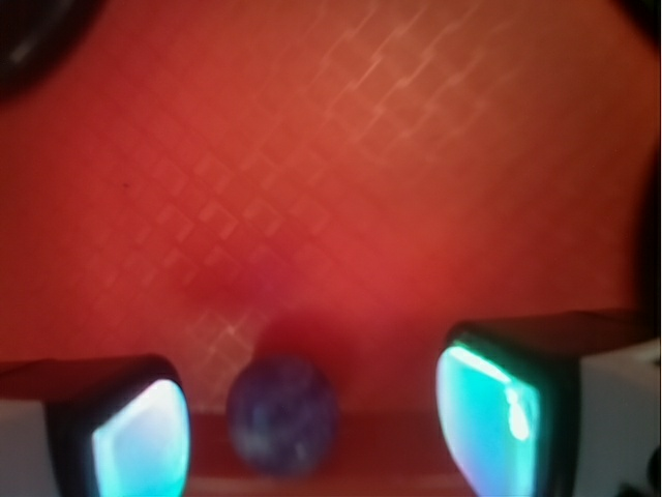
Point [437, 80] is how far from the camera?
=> 7 cm.
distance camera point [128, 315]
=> 9 cm.
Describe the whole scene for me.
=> A wrist camera looks down at a red surface with a woven-looking texture. A dark bluish-purple round object sits near the bottom, between two gripper fingers with shiny blue-green tips. The image is blurry, and dark shapes show at the edges.
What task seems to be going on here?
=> Probably picking up a small round object
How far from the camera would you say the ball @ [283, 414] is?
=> 7 cm.
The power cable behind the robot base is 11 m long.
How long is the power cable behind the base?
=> The power cable is 11 m long.
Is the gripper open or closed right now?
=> The gripper is open.
